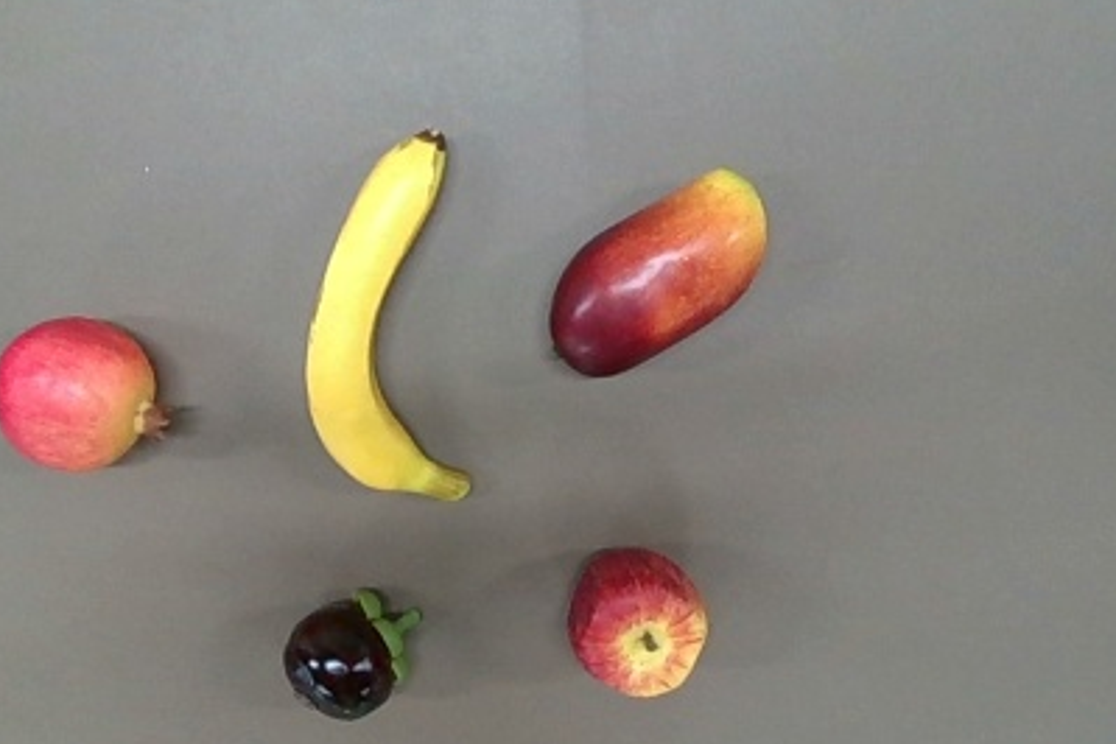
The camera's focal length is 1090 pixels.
How wide is the apple at [639, 625] from the gripper's point of view?
Options: 7 cm | 1 cm | 2 cm | 4 cm
Answer:
7 cm
How far away from the viewer does the evenly red round fruit at [74, 387] sit?
Options: 52 cm | 90 cm
Answer:
52 cm
